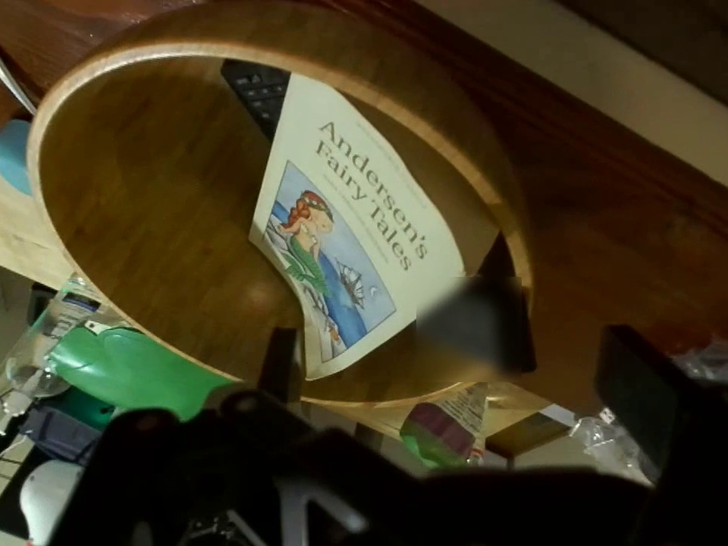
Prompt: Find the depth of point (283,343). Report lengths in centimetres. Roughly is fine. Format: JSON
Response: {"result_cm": 14}

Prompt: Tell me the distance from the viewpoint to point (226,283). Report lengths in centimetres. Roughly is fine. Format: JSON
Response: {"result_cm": 43}

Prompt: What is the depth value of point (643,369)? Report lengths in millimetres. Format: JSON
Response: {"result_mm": 137}

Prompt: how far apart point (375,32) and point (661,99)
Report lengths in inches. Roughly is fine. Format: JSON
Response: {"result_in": 8}

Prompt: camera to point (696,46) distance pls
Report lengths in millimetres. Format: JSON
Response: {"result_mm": 313}

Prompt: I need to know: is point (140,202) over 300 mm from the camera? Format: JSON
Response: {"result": true}

